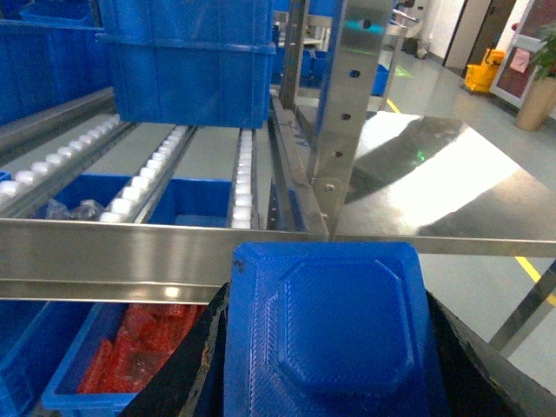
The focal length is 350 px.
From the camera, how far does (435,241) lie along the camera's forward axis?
602 mm

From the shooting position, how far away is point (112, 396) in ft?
1.909

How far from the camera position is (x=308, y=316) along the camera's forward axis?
71mm

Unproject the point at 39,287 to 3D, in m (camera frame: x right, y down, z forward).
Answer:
(-0.260, 0.076, 0.369)

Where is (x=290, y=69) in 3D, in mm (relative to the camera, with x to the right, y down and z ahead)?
(12, -415, 993)

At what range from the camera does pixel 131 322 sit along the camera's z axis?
82.6cm

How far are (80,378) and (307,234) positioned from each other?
0.577 m

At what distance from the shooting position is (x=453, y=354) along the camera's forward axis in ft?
0.227

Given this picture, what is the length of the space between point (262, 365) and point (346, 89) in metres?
0.376

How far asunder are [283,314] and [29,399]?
2.837 ft

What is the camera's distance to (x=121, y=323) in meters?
0.864

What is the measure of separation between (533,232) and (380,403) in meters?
0.734

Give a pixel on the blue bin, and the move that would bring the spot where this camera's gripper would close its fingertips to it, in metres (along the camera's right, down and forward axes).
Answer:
(65, 386), offset (-0.393, 0.274, 0.508)

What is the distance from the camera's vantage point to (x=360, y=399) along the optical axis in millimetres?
66

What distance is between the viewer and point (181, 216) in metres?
1.449

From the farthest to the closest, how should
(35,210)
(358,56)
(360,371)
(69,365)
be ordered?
(69,365) → (35,210) → (358,56) → (360,371)

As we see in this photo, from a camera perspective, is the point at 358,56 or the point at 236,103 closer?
the point at 358,56

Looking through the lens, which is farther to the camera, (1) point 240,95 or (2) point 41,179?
(1) point 240,95
